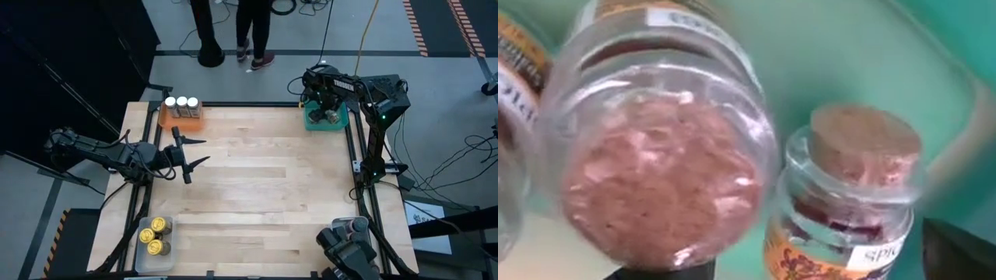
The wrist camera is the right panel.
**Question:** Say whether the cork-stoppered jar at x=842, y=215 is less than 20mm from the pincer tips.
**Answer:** Yes.

